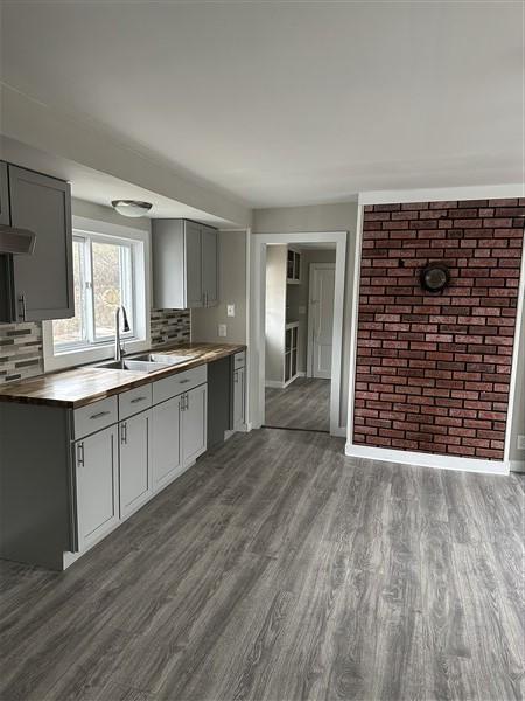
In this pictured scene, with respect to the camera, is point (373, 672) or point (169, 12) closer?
point (169, 12)

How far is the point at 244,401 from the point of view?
4926 mm

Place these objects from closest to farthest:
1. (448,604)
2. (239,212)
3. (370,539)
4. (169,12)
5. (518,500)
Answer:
1. (169,12)
2. (448,604)
3. (370,539)
4. (518,500)
5. (239,212)

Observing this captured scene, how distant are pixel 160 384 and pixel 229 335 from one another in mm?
1736

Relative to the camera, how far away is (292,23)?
4.77ft

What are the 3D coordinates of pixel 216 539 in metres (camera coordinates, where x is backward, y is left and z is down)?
(-2.86, 0.28, 1.15)

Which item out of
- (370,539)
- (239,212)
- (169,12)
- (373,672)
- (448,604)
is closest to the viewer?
(169,12)

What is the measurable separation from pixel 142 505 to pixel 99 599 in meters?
0.94

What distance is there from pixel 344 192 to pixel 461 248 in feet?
3.49

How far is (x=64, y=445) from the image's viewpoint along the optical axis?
7.91 ft

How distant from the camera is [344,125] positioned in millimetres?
2314

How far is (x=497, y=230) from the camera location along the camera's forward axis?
12.2ft

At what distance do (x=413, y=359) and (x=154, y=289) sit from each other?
238cm

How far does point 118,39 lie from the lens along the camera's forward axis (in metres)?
1.56

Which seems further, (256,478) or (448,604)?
(256,478)

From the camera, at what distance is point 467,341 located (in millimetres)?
3887

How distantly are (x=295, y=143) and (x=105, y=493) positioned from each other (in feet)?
7.44

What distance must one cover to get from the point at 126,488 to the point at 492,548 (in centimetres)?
226

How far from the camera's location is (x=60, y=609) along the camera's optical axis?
2207 millimetres

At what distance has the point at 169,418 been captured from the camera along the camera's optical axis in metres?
3.45

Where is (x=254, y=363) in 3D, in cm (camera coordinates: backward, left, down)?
(-501, 8, 14)

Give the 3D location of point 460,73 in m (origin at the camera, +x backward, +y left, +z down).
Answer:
(-1.76, -0.74, -1.04)

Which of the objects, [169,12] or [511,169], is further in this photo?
[511,169]
